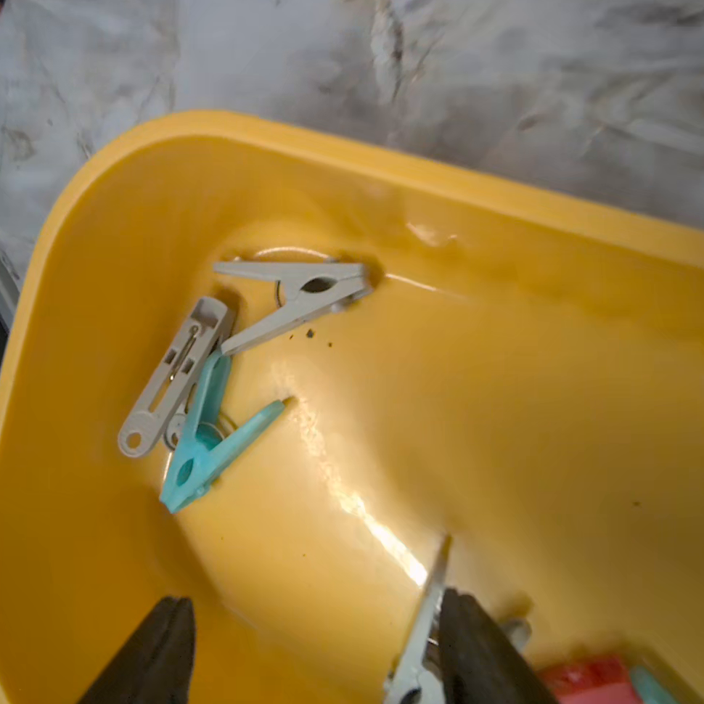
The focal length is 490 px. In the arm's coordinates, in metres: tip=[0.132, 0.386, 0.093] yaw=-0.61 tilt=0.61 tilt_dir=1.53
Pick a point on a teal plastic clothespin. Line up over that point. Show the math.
Teal plastic clothespin: at (205, 452)
Where the gripper would land: (396, 517)
Error right in the picture: about -0.064 m
Error up in the picture: about 0.018 m
Picture right, in the arm's axes = (cos(yaw), sin(yaw)) = (cos(-0.61), sin(-0.61)) = (0.820, -0.573)
Picture up, in the arm's axes = (-sin(yaw), cos(yaw)) = (0.573, 0.820)
Move = error right * picture right + error up * picture up = -0.064 * (0.820, -0.573) + 0.018 * (0.573, 0.820) = (-0.042, 0.051) m
New position = tip + move = (0.132, 0.386) + (-0.042, 0.051) = (0.090, 0.437) m
Length of the move = sqrt((-0.042)^2 + 0.051^2) = 0.066 m
Lined up to begin with (within 0.02 m)? 0.066 >= 0.02, so no
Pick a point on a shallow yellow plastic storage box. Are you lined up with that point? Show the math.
Shallow yellow plastic storage box: at (703, 434)
Where the gripper would land: (396, 517)
Error right in the picture: about 0.084 m
Error up in the picture: about 0.030 m
Picture right, in the arm's axes = (cos(yaw), sin(yaw)) = (cos(-0.61), sin(-0.61)) = (0.820, -0.573)
Picture up, in the arm's axes = (-sin(yaw), cos(yaw)) = (0.573, 0.820)
Move = error right * picture right + error up * picture up = 0.084 * (0.820, -0.573) + 0.030 * (0.573, 0.820) = (0.086, -0.024) m
New position = tip + move = (0.132, 0.386) + (0.086, -0.024) = (0.218, 0.362) m
Length of the move = sqrt(0.086^2 + (-0.024)^2) = 0.089 m
Lined up (within 0.02 m)? 0.089 >= 0.02, so no
